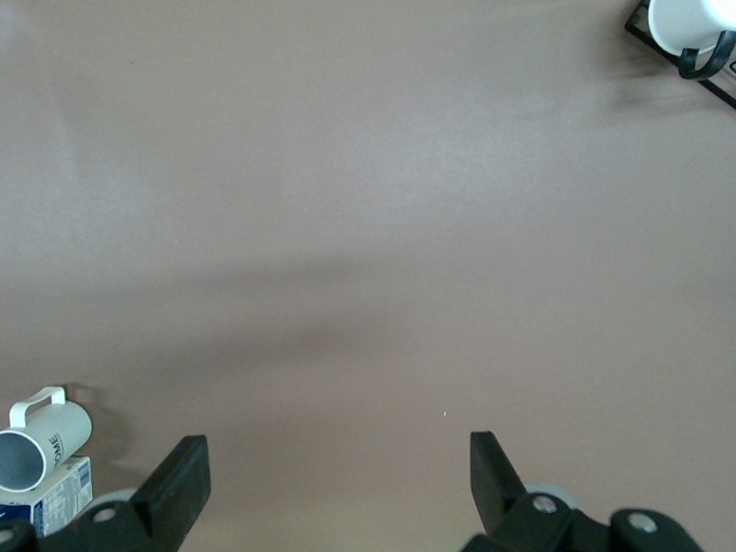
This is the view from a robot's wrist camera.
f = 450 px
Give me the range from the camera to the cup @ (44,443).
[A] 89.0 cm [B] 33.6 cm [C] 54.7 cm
C
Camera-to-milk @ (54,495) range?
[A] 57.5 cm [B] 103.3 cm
A
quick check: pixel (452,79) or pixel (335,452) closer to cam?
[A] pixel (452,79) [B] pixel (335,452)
A
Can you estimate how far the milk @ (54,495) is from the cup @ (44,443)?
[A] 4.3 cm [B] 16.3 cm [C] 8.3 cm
C
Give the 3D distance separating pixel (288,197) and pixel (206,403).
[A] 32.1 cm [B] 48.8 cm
A
